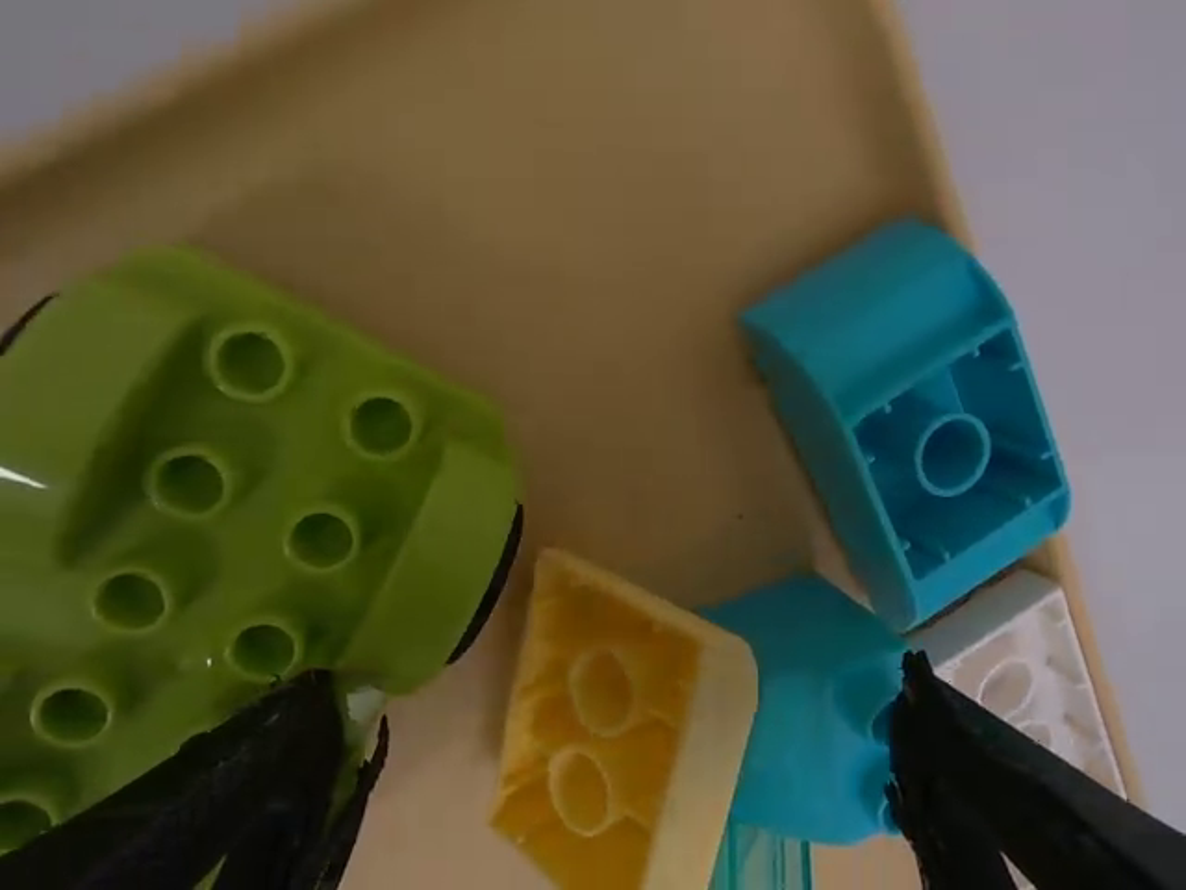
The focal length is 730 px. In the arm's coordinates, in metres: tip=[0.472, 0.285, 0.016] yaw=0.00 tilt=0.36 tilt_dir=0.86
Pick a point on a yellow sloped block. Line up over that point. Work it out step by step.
Yellow sloped block: at (621, 712)
Going straight down, the gripper lands at: (591, 669)
Gap right in the image ≈ 0.004 m
Gap up in the image ≈ -0.006 m
Image right, in the arm's axes = (cos(yaw), sin(yaw)) = (cos(0.00), sin(0.00)) = (1.000, 0.000)
Image up, in the arm's axes = (-sin(yaw), cos(yaw)) = (0.000, 1.000)
Move = gap right * image right + gap up * image up = 0.004 * (1.000, 0.000) + (-0.006) * (0.000, 1.000) = (0.004, -0.006) m
Goal = tip + move = (0.472, 0.285) + (0.004, -0.006) = (0.476, 0.279) m
Distance to move = sqrt(0.004^2 + (-0.006)^2) = 0.007 m
Lined up to begin with (within 0.02 m)? 0.007 < 0.02, so yes
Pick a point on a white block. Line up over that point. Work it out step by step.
White block: at (1029, 677)
Going straight down, the gripper lands at: (591, 669)
Gap right in the image ≈ 0.088 m
Gap up in the image ≈ -0.018 m
Image right, in the arm's axes = (cos(yaw), sin(yaw)) = (cos(0.00), sin(0.00)) = (1.000, 0.000)
Image up, in the arm's axes = (-sin(yaw), cos(yaw)) = (0.000, 1.000)
Move = gap right * image right + gap up * image up = 0.088 * (1.000, 0.000) + (-0.018) * (0.000, 1.000) = (0.088, -0.018) m
Goal = tip + move = (0.472, 0.285) + (0.088, -0.018) = (0.560, 0.267) m
Distance to move = sqrt(0.088^2 + (-0.018)^2) = 0.090 m
Lined up to begin with (within 0.02 m)? 0.090 >= 0.02, so no
